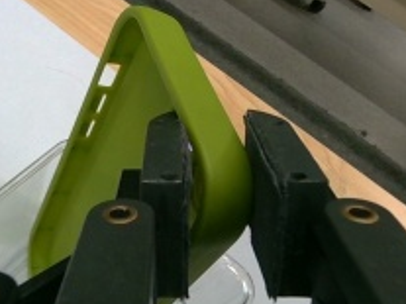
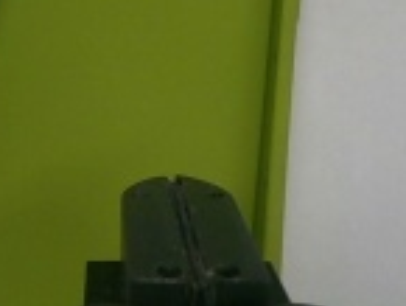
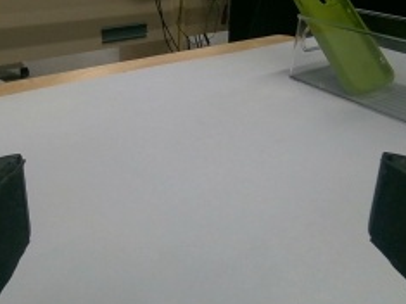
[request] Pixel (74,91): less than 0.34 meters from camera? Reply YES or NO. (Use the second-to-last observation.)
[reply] YES
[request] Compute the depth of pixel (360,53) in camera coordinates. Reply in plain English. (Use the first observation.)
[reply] Looks like 1.7 meters.
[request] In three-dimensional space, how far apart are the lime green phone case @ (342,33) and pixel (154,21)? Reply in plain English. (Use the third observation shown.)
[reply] Approximately 1.3 meters.
